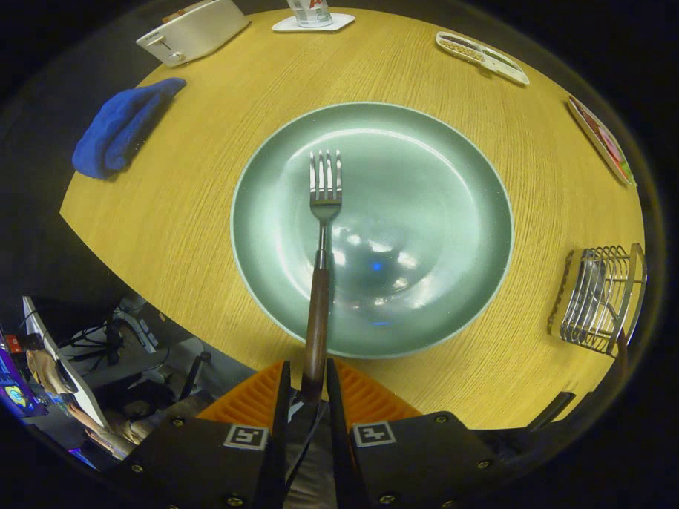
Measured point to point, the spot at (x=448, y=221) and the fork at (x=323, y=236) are 102 mm apart.
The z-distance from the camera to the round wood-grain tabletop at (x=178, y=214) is 211 mm.
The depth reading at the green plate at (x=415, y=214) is 188 mm.
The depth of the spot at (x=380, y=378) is 182 mm.
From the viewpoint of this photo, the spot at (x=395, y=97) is 204 mm away.
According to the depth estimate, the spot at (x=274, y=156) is 181 mm from the camera.
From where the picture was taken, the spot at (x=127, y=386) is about 642 mm away.
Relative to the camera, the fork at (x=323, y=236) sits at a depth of 178 mm.
